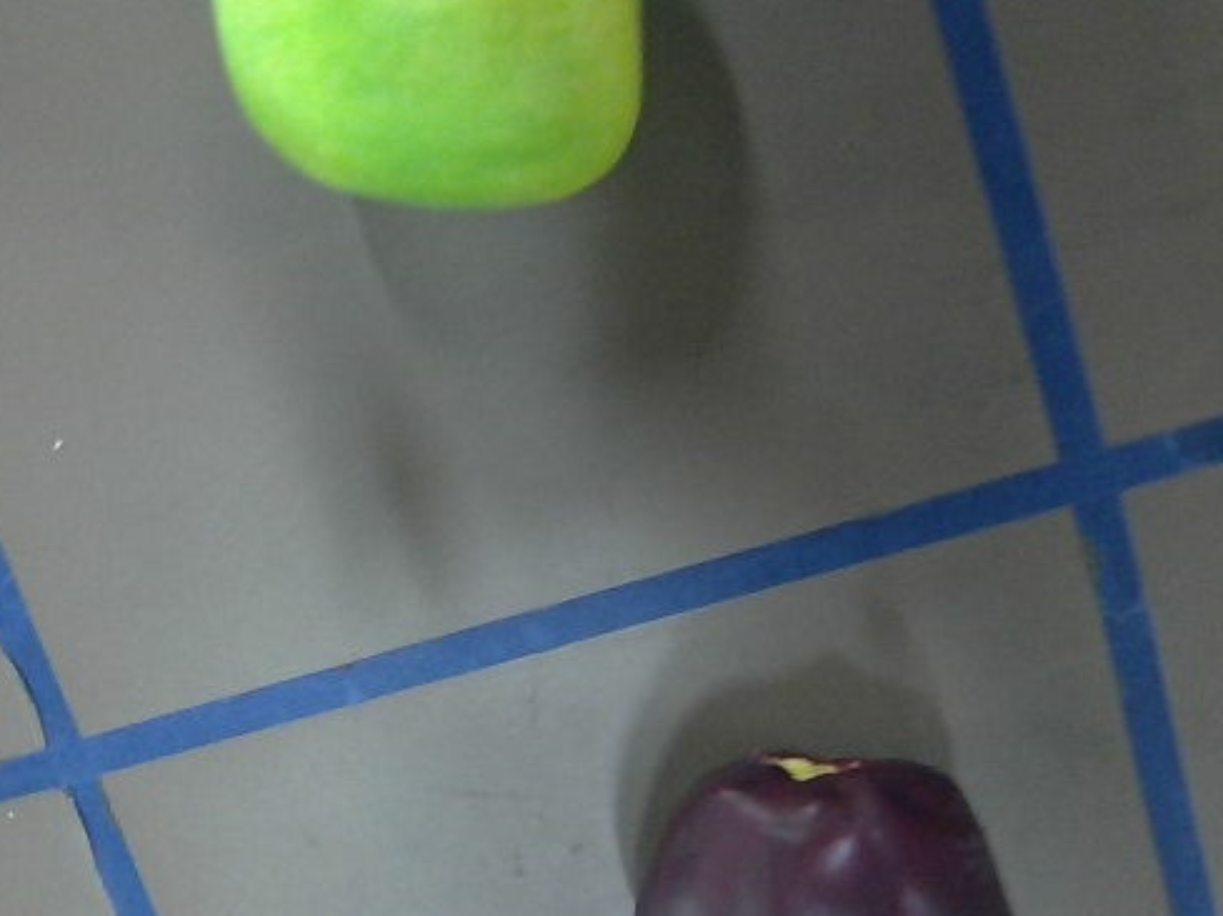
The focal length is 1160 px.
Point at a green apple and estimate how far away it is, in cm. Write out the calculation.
Position in the image: (448, 86)
Endpoints: (233, 85), (639, 85)
Size in the image = 639 - 233 = 406 px
Physical size ≈ 6.3 cm
Distance = focal length × physical size / size in the image = 1160 × 6.3 / 406 = 18.0 cm
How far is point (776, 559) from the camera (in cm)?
25.1
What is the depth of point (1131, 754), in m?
0.26
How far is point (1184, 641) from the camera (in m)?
0.25
